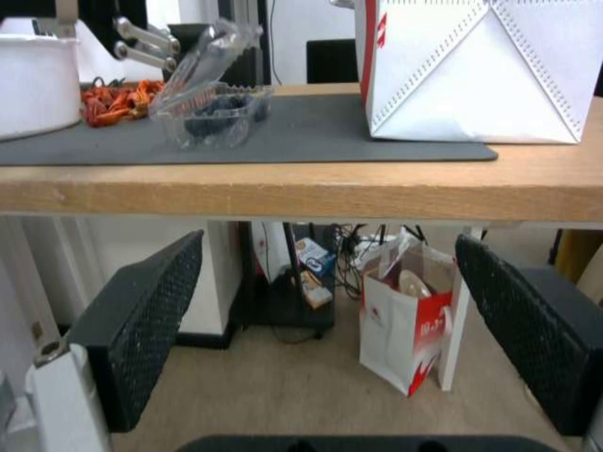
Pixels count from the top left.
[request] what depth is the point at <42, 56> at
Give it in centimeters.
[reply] 39.4 cm
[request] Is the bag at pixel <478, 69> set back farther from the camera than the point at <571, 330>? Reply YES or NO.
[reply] YES
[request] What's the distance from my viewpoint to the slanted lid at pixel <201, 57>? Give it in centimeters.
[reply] 28.6 cm
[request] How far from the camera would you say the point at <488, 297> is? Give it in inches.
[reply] 4.0 in
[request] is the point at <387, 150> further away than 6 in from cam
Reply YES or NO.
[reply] YES
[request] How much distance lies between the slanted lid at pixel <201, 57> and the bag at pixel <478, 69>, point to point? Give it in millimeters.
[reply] 261 mm
